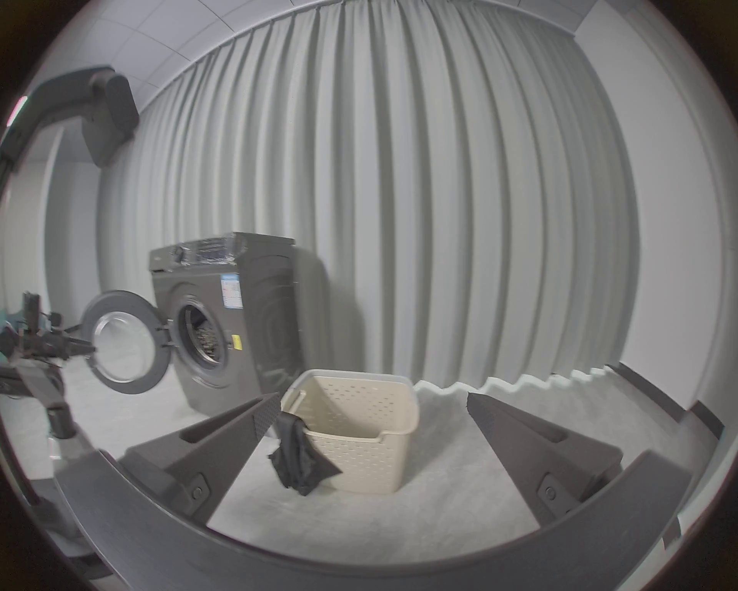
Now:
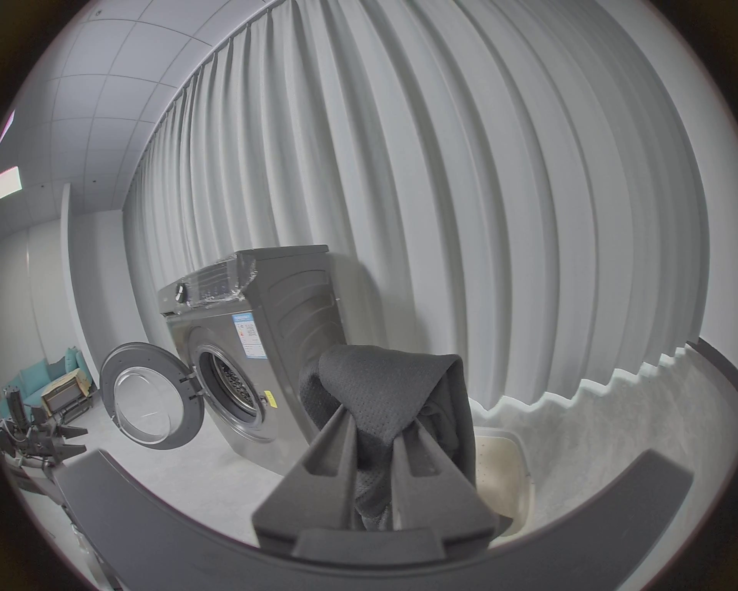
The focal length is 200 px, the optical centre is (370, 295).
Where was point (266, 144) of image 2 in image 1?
[261, 144]
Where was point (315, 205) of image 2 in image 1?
[291, 206]
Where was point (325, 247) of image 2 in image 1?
[293, 241]
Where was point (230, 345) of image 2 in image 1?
[211, 299]
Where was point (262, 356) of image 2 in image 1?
[239, 306]
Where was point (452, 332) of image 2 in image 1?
[381, 322]
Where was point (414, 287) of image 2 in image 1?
[357, 282]
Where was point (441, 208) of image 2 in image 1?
[385, 226]
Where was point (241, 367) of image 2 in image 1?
[217, 317]
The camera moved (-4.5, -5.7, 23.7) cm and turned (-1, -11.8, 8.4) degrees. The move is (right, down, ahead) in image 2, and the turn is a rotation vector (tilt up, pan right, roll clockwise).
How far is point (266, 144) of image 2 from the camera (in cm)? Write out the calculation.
In image 1: (261, 144)
Lens distortion: too large to triangulate
Depth ~ 76.6 cm
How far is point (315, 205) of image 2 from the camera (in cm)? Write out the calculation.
In image 1: (291, 206)
Lens distortion: too large to triangulate
Depth ~ 77.5 cm
